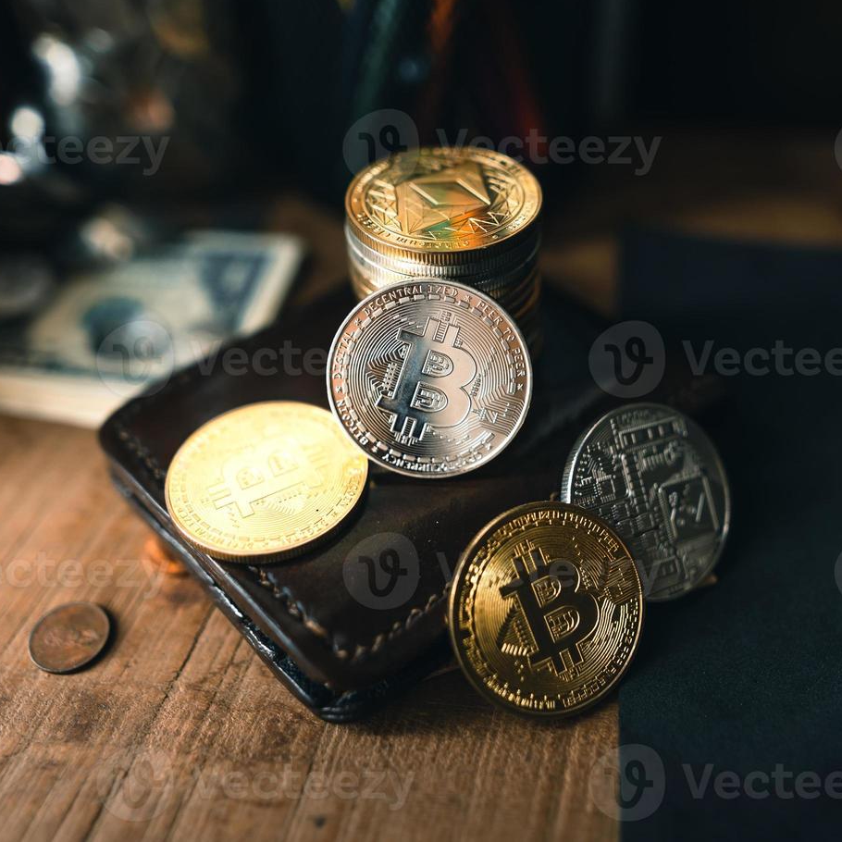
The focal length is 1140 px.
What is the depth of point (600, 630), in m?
0.21
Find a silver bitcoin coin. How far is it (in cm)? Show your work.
Pixel: (430, 377)
Edge pixels: (329, 350), (528, 407)
Size in pixels = sqrt((528 - 329)^2 + (407 - 350)^2) = 207 px
Real size ≈ 4.0 cm
Distance from the camera = focal length * real size / size in pixels = 1140 * 4.0 / 207 = 22.0 cm
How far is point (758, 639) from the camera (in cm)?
22.2
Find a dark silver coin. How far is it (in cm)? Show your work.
Pixel: (653, 493)
Edge pixels: (609, 414), (704, 578)
Size in pixels = sqrt((704 - 609)^2 + (578 - 414)^2) = 190 px
Real size ≈ 3.7 cm
Distance from the camera = focal length * real size / size in pixels = 1140 * 3.7 / 190 = 22.2 cm
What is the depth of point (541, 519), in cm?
21.2
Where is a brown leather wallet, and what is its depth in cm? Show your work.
Pixel: (399, 523)
Edge pixels: (181, 561), (714, 392)
Size in pixels = sqrt((714 - 181)^2 + (561 - 392)^2) = 559 px
Real size ≈ 10.5 cm
Distance from the camera = focal length * real size / size in pixels = 1140 * 10.5 / 559 = 21.4 cm
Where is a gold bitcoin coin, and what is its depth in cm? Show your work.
Pixel: (545, 609)
Edge pixels: (534, 714), (561, 502)
Size in pixels = sqrt((561 - 534)^2 + (714 - 502)^2) = 214 px
Real size ≈ 3.9 cm
Distance from the camera = focal length * real size / size in pixels = 1140 * 3.9 / 214 = 20.8 cm
